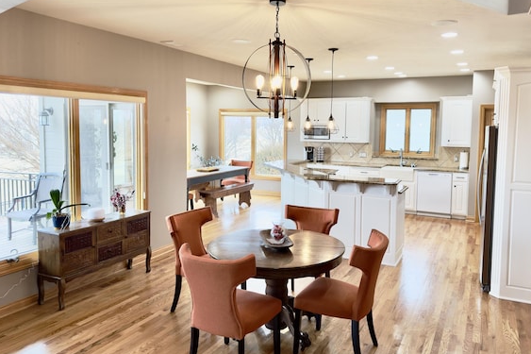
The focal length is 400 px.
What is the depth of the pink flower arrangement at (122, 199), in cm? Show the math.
Edges: (110, 197), (133, 197)
Actual size: about 25.7 cm
Apparent size = 133 - 110 = 23 px
Distance from the camera = focal length * actual size / apparent size = 400 * 25.7 / 23 = 447.0 cm
